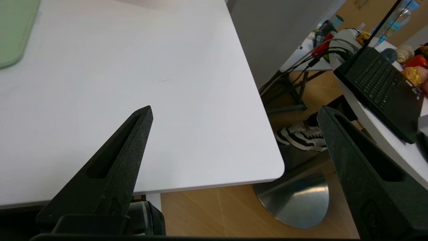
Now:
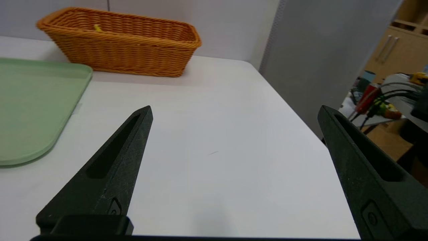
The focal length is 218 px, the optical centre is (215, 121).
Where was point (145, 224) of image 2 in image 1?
[107, 129]
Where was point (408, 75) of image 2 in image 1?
[358, 33]
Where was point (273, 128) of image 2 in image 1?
[220, 66]
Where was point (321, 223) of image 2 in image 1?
[230, 141]
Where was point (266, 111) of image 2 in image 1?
[219, 49]
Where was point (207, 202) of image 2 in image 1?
[154, 119]
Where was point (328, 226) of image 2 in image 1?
[234, 144]
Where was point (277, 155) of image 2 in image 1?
[216, 90]
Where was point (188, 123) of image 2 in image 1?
[147, 51]
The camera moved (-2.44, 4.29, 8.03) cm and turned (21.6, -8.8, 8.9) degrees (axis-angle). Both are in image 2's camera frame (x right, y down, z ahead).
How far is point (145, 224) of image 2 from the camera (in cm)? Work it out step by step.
Match in image 1: (107, 129)
Lens distortion: small
Without the rotation = (107, 129) rotated by (-21.6, 8.8, -8.9) degrees = (147, 229)
Shift in y = 229 - 224 = 5 px, too small to triangulate
Estimated depth ≈ 20.7 cm
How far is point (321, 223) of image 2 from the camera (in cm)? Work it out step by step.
Match in image 1: (230, 141)
Lens distortion: small
Without the rotation = (230, 141) rotated by (-21.6, 8.8, -8.9) degrees = (279, 227)
Shift in x = 279 - 321 = -42 px
Pixels from centre = 279 - 215 = 64 px
Depth = (focal length × move right - pixels from centre × move ahead) / shift = (218 × (-2.44) - 64 × 8.03) / (-42) = (-531.92 - 513.92) / (-42) = -1045.84 / (-42) = 24.9 cm
